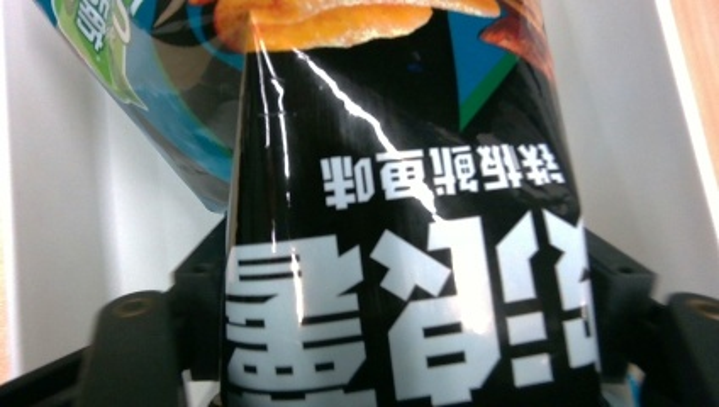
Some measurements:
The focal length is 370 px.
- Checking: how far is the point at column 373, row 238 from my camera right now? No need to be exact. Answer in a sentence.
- It's roughly 6 cm from the lens.
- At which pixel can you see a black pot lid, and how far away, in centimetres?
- I can't tell, because I don't see any black pot lid.
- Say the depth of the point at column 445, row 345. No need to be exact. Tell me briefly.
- 6 cm.
